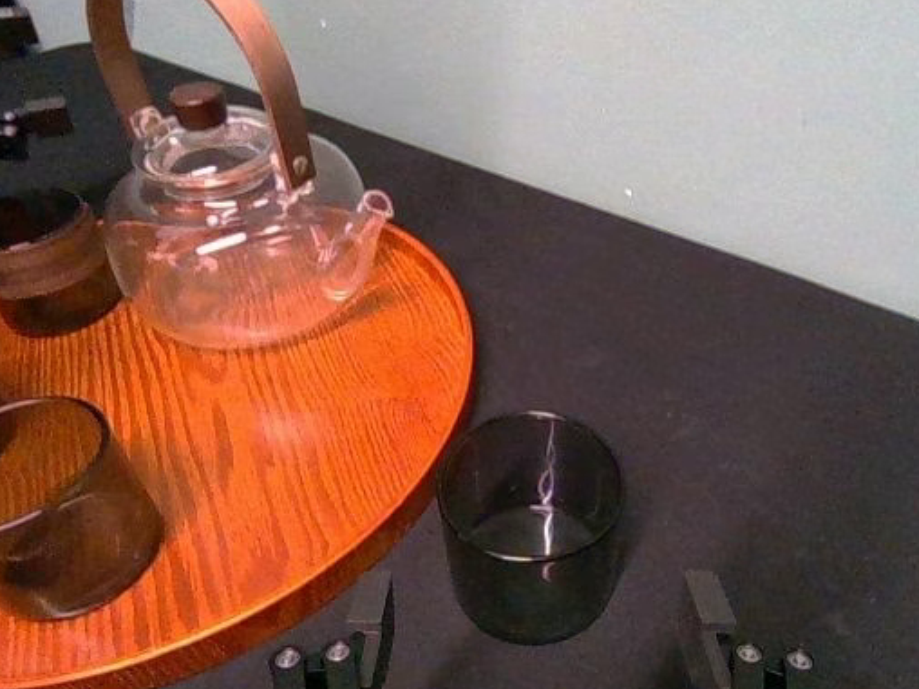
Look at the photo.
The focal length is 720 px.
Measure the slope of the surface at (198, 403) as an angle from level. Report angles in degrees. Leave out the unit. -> 0
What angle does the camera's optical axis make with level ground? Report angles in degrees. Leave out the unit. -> 40
